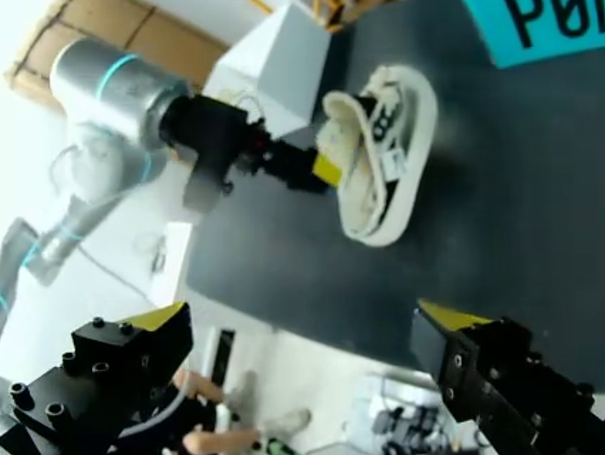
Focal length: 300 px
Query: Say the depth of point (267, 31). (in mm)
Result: 641 mm
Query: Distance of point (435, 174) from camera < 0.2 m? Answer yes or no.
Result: no
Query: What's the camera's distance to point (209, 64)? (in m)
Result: 1.51 m
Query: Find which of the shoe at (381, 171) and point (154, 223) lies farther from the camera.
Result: point (154, 223)
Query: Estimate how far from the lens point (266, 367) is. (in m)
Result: 1.52 m
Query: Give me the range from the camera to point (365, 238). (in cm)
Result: 35 cm
